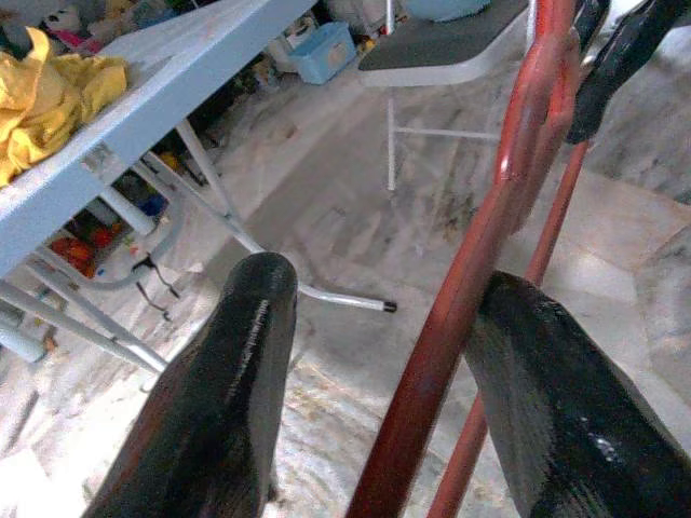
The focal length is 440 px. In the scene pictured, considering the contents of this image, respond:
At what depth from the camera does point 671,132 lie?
3.504 ft

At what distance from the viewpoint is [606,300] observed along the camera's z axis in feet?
2.856

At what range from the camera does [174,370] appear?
0.064 meters

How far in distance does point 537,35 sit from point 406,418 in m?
0.098

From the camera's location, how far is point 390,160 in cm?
128.6

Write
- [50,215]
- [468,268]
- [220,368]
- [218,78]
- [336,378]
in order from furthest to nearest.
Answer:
[336,378] → [218,78] → [50,215] → [468,268] → [220,368]

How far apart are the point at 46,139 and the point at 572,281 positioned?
3.066 feet

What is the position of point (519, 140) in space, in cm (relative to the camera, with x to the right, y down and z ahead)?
(3.8, -2.7, 9.9)

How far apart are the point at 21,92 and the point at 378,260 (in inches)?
32.83

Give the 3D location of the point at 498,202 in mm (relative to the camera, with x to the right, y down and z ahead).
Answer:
(32, -12, 95)

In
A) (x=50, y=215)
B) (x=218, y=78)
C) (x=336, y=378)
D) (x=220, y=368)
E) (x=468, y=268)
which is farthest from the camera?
(x=336, y=378)

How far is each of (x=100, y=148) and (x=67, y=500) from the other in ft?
3.479

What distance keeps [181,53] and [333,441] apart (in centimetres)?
75.3

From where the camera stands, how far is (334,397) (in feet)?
3.177

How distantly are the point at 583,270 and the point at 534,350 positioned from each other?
3.203ft

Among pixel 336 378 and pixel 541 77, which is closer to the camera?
pixel 541 77

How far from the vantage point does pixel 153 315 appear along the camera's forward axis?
1.446 metres

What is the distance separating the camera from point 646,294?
2.790 feet

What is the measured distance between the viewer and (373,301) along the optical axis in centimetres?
103.1

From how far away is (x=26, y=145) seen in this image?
49.3cm

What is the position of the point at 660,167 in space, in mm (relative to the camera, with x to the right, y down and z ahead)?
(718, -210, 1014)

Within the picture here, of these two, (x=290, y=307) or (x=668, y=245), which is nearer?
(x=290, y=307)

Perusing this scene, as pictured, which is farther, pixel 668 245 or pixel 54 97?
pixel 668 245
